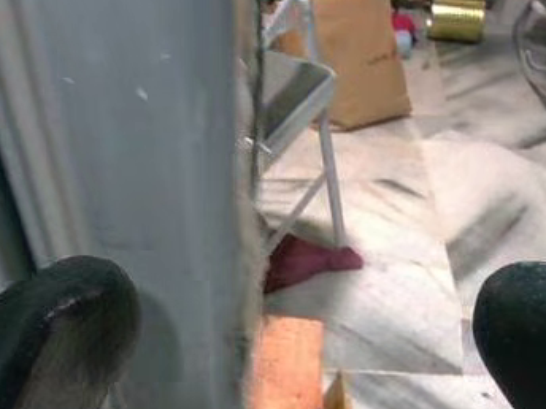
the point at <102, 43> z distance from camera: 9 centimetres.
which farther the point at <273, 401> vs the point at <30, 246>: The point at <273, 401>.
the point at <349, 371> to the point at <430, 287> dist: 24 centimetres.
